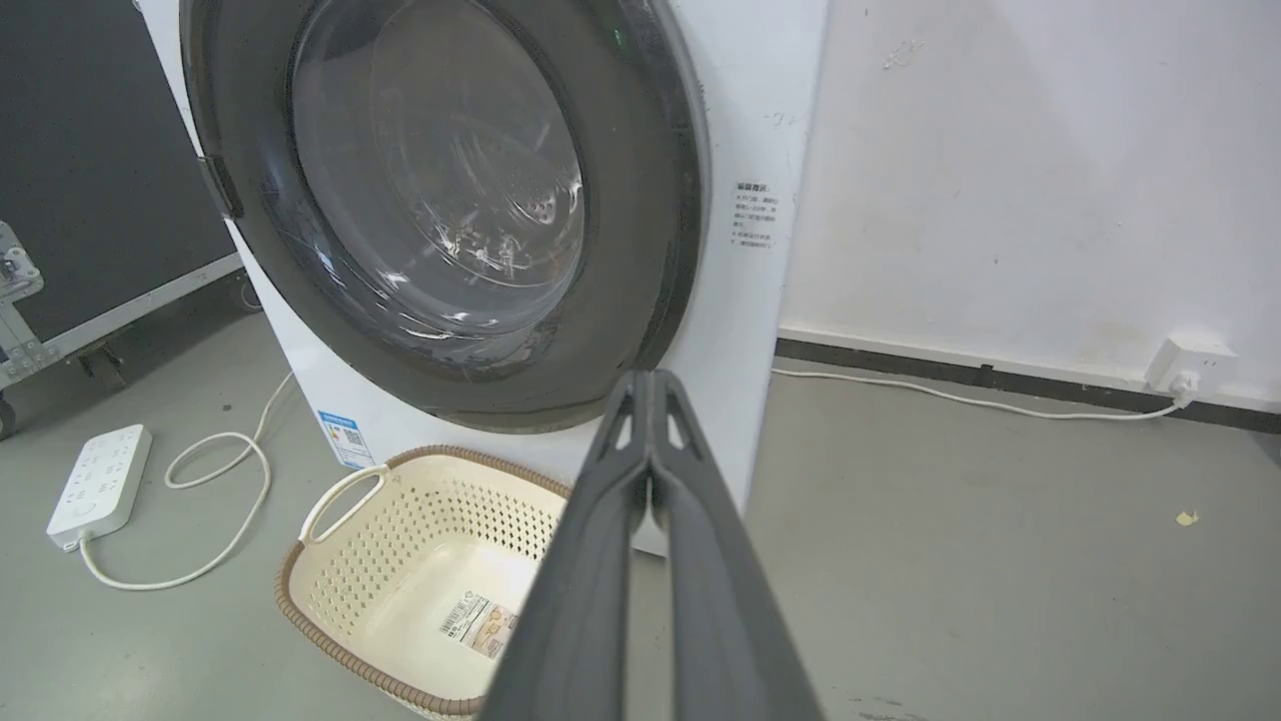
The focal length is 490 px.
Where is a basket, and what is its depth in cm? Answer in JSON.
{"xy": [402, 584], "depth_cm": 62.0}
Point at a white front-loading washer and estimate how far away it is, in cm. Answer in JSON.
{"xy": [504, 166], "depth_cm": 43.5}
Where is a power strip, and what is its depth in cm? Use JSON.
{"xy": [95, 504], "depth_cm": 70.1}
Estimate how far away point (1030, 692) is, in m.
0.504
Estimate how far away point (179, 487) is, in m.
0.767
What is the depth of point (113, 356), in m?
0.963
